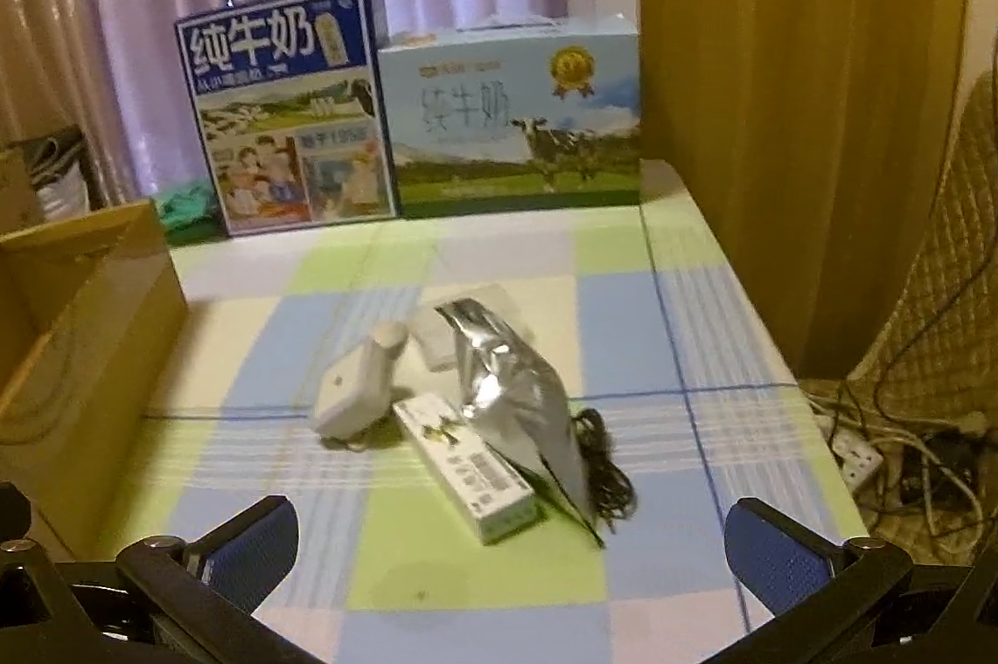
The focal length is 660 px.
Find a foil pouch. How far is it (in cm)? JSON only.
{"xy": [515, 402], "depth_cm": 38.9}
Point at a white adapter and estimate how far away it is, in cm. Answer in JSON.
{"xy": [861, 460], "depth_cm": 75.7}
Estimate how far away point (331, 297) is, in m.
0.614
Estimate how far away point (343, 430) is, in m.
0.440
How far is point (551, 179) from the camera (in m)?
0.702
